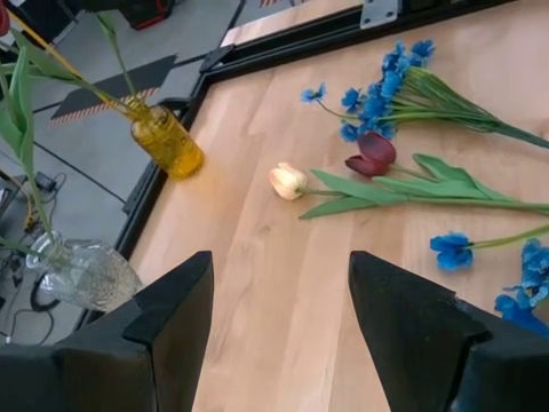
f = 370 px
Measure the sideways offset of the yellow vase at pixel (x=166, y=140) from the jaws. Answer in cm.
12 centimeters left
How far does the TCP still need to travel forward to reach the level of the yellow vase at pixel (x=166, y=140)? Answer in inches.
16 inches
